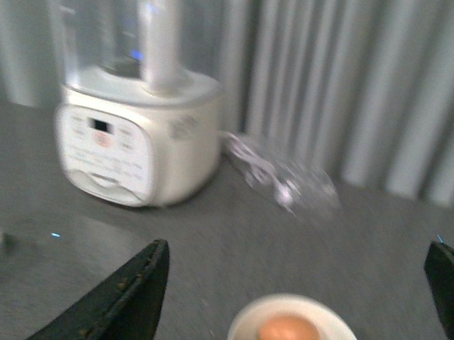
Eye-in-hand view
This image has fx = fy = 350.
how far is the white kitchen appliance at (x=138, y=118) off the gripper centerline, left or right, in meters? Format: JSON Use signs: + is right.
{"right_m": -0.168}
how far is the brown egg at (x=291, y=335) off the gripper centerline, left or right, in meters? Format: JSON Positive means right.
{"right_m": 0.017}
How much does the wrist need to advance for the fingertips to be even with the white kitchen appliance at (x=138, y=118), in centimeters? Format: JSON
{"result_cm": 34.2}
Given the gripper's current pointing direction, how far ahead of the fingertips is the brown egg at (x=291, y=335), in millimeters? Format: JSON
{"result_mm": 125}
